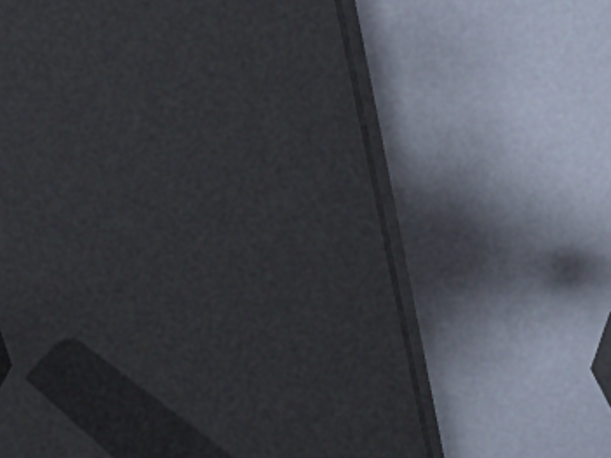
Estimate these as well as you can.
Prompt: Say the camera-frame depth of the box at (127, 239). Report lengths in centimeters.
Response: 9

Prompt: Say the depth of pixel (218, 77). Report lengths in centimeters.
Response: 8

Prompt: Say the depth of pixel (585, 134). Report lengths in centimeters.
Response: 11

